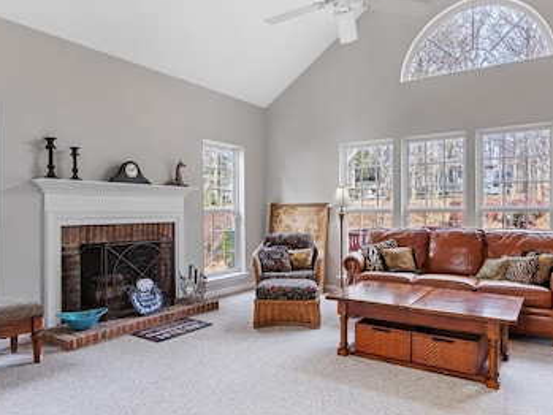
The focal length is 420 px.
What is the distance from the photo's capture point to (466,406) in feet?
8.03

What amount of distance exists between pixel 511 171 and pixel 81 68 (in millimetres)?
4750

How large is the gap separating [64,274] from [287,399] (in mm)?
2648

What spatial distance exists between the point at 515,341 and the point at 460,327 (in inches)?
49.8

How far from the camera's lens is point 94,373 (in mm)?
3199

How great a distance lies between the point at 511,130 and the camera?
4618 mm

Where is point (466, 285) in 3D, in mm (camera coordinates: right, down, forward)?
(1859, 760, 3905)

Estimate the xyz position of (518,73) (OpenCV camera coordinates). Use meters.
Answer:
(2.75, -1.51, 4.51)

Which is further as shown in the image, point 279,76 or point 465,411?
point 279,76

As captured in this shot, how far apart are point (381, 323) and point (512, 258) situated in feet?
5.65

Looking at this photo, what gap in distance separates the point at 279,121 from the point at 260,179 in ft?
3.10

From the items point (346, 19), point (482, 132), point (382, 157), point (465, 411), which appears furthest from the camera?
point (382, 157)

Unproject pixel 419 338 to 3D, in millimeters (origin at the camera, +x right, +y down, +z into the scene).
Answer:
(1078, 976, 3034)

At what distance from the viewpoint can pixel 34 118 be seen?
158 inches

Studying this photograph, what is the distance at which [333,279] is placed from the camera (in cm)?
600

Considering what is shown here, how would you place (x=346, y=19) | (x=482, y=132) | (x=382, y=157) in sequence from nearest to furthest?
(x=346, y=19), (x=482, y=132), (x=382, y=157)

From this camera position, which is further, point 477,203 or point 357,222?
point 357,222

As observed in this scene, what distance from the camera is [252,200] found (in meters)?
6.37

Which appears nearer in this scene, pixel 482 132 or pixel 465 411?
pixel 465 411

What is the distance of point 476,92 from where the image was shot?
4.78 m

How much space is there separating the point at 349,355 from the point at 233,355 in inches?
37.2

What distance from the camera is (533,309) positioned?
3561mm

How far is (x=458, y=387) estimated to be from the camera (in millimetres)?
2710
